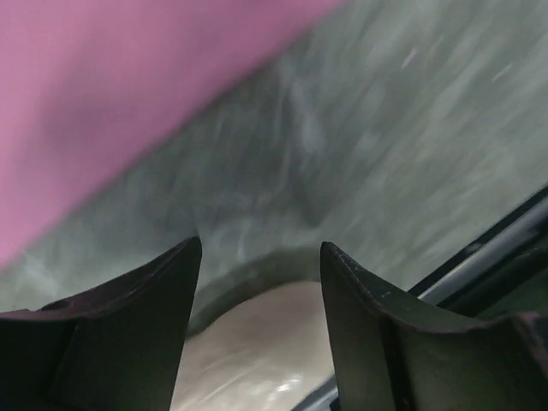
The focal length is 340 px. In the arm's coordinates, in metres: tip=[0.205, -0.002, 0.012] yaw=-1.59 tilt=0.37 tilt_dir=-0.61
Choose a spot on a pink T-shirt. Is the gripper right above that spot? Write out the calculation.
Pink T-shirt: at (101, 76)
Going straight down, the gripper lands at: (256, 236)
Offset right in the picture ≈ -0.047 m
Offset up in the picture ≈ 0.074 m
Picture right, in the arm's axes = (cos(yaw), sin(yaw)) = (cos(-1.59), sin(-1.59)) = (-0.019, -1.000)
Picture up, in the arm's axes = (-sin(yaw), cos(yaw)) = (1.000, -0.019)
Move = offset right × picture right + offset up × picture up = -0.047 × (-0.019, -1.000) + 0.074 × (1.000, -0.019) = (0.075, 0.046) m
Target = tip + move = (0.205, -0.002) + (0.075, 0.046) = (0.280, 0.044) m
Length of the move = √(0.075² + 0.046²) = 0.088 m
Lined up (within 0.02 m)? 0.088 ≥ 0.02, so no
